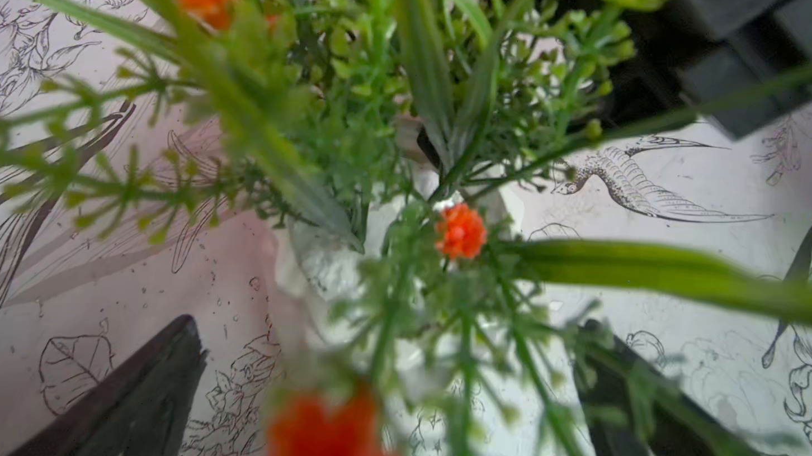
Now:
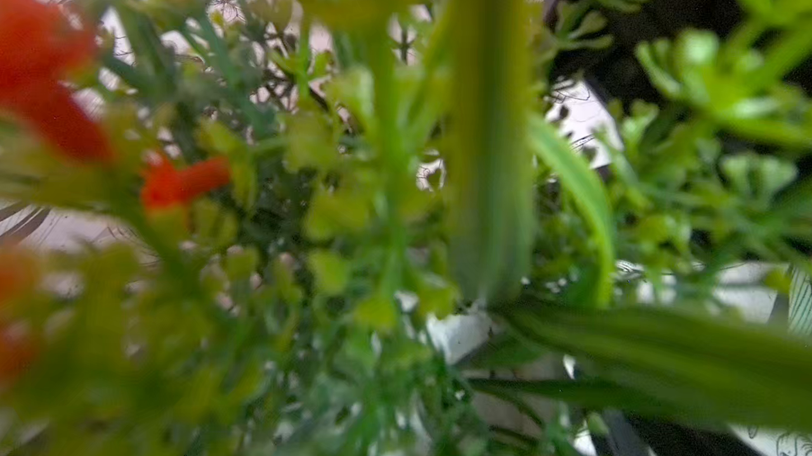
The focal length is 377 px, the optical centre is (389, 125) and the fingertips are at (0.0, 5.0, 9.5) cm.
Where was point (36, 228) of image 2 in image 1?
[107, 145]
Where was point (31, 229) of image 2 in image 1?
[102, 145]
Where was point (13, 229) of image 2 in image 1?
[87, 143]
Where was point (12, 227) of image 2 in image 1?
[86, 142]
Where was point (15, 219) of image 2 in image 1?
[82, 140]
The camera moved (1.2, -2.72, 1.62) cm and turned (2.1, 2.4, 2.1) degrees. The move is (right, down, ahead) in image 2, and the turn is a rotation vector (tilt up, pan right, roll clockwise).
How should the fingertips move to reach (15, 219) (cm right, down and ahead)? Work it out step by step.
In image 1: (82, 140)
Lens distortion: small, but non-square pixels can throw off triangulation
Estimated depth: about 20.6 cm
Right of the camera: about -20.5 cm
Down from the camera: about 4.8 cm
From the fingertips = (right, down, depth) - fingertips = (-20.5, 4.8, 20.6) - (0.0, 5.0, 9.5) = (-20.5, -0.2, 11.1) cm
Would the fingertips close on that exact spot? no
